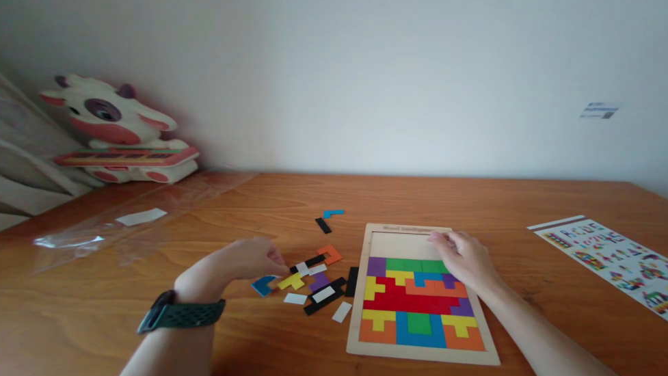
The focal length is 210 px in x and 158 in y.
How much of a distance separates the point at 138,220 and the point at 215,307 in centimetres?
44.4

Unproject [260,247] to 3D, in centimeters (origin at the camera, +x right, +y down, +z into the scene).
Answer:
(-10.1, 11.2, 31.4)

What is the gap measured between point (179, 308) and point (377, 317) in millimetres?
221

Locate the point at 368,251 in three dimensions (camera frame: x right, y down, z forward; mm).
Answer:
(63, 154, 372)

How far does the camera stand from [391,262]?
342mm

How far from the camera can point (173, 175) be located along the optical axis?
27.27 inches

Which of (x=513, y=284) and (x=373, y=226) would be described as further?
(x=373, y=226)

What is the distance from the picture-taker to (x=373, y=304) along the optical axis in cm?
27.9

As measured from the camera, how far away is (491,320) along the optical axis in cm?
23.3

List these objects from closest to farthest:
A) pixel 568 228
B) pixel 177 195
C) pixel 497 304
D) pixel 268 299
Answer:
pixel 497 304
pixel 268 299
pixel 568 228
pixel 177 195

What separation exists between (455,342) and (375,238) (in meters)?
0.23

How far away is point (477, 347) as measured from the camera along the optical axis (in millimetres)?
210

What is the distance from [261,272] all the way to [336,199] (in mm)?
297

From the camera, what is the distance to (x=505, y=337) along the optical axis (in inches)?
8.42

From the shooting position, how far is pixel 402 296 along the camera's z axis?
0.931ft

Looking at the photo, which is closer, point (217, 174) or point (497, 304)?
point (497, 304)

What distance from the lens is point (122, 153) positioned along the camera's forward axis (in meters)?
0.70

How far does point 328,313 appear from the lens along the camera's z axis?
0.28 meters

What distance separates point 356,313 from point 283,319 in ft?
0.32

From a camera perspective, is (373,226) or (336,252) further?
(373,226)

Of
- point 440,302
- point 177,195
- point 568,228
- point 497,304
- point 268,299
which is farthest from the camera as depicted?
point 177,195

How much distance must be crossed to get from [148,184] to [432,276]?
83.5 centimetres

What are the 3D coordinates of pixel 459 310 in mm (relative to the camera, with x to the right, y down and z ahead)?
(173, 226, 252)
